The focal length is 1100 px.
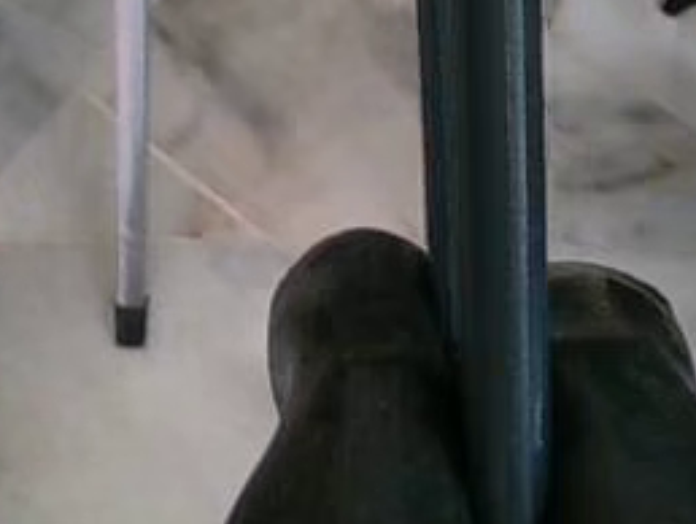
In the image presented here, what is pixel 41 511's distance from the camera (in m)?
0.743

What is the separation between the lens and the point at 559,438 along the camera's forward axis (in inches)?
2.65

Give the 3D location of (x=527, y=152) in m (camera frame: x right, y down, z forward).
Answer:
(0.011, -0.007, 0.066)

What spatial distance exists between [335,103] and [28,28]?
26.4 cm

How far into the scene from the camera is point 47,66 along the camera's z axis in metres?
0.903

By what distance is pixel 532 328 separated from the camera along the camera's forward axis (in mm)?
66

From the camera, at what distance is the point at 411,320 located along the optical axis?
0.240ft

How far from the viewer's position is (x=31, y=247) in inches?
32.69

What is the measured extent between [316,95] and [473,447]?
2.884 feet

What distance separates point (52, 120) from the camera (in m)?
0.882

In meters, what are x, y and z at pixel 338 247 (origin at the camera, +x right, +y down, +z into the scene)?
(-0.001, -0.001, 0.088)

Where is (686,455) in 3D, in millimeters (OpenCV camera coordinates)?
(20, 11, 63)

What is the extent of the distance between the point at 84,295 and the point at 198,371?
0.338ft

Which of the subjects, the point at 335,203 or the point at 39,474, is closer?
the point at 39,474

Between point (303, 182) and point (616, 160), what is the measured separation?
0.276m

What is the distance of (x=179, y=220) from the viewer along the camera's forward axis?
85.8cm

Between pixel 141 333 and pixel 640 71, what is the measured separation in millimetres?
516

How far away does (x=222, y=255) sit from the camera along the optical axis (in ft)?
2.789
